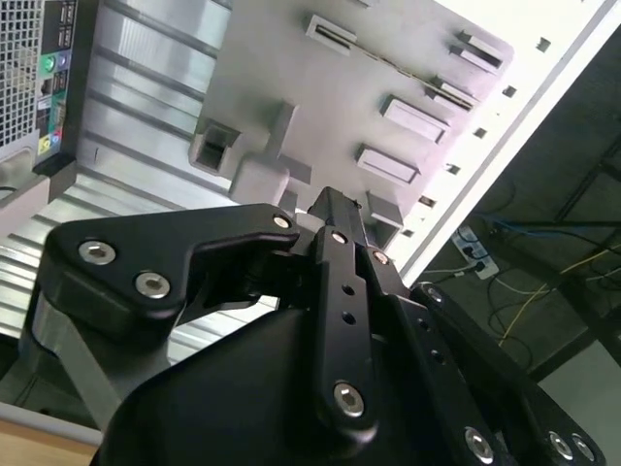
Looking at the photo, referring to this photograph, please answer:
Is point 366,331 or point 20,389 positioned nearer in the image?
point 366,331

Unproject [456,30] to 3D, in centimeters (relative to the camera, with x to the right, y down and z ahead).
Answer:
(11.4, -15.5, 29.6)

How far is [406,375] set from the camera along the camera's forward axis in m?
0.084

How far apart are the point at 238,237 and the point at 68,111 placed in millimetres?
313

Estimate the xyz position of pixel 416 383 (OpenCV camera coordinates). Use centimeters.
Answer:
(2.2, 3.2, 7.9)

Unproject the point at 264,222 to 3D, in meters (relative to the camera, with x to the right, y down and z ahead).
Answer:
(-0.013, -0.002, 0.112)

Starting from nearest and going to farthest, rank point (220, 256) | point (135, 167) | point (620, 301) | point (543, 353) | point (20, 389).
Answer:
point (220, 256) < point (135, 167) < point (620, 301) < point (543, 353) < point (20, 389)

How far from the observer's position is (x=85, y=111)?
34.7 centimetres

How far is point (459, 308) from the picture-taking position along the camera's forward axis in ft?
0.397

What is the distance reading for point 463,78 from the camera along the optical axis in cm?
31.3

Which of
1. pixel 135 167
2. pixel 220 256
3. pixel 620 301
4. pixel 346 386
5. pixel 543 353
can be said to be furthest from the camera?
pixel 543 353

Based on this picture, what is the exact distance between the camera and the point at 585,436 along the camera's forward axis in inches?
3.44

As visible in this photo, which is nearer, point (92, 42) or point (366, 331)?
point (366, 331)

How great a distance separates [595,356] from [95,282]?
1.959m

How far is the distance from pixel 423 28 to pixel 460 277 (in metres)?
1.289

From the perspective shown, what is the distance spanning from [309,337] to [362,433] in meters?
0.027

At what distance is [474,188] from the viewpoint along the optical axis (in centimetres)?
37.2

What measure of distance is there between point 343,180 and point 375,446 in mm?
311

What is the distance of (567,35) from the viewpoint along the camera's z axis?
0.986 feet

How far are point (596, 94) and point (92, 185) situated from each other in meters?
1.299

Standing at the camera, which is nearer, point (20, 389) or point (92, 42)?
point (92, 42)

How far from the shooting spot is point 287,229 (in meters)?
0.115

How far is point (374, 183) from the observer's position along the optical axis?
0.365 metres
